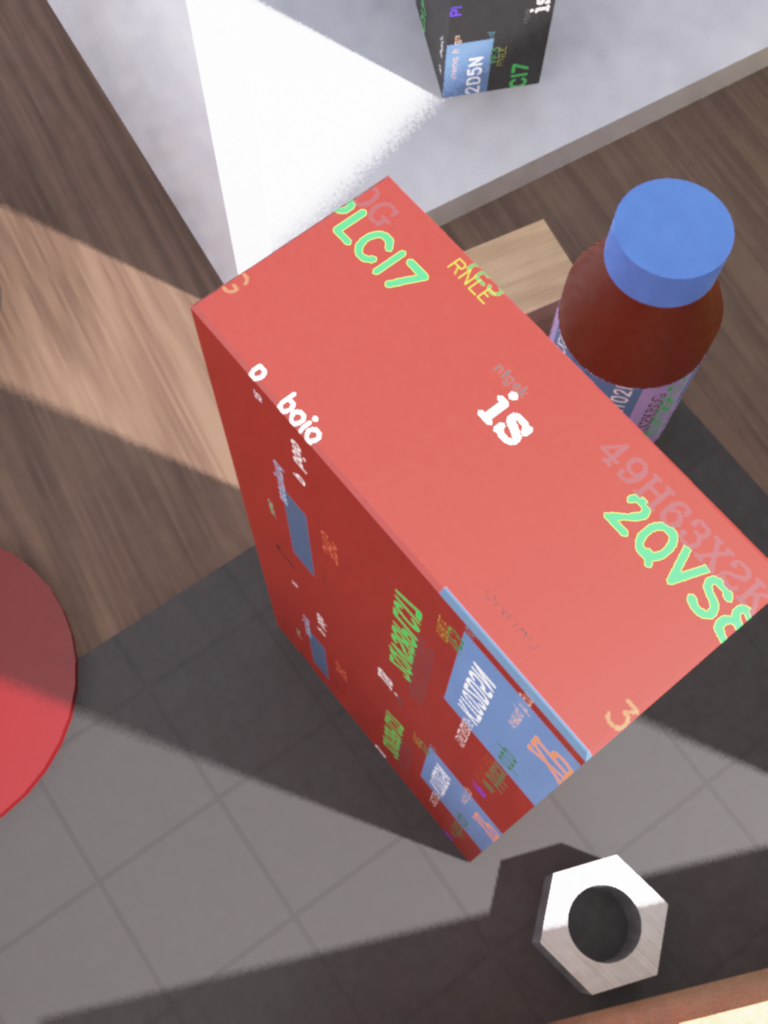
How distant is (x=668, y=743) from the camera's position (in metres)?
0.340

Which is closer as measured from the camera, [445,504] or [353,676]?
[445,504]

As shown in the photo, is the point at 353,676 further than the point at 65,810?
No

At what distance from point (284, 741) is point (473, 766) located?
12.5 cm

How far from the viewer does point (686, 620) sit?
0.523ft

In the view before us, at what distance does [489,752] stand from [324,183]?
0.258 meters

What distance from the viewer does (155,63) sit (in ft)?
1.059

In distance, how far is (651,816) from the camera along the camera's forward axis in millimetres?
332

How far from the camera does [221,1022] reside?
0.310 metres

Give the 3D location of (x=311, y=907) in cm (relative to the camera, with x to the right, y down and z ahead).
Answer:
(-2.1, 11.4, 32.2)

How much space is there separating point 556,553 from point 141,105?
27.5cm

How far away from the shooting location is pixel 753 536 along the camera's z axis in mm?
365

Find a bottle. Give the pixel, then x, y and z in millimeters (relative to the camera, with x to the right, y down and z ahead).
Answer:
[648,299], at (67, -54, 284)

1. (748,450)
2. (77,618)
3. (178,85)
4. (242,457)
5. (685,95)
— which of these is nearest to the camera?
(242,457)

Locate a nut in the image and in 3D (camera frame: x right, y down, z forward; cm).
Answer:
(636, 910), at (7.0, 11.0, 30.8)

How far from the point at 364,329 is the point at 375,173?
0.244 m

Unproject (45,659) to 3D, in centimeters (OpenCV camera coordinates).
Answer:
(-10.4, 4.5, 34.3)

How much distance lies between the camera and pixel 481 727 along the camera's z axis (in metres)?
0.195

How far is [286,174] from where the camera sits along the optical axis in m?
0.401
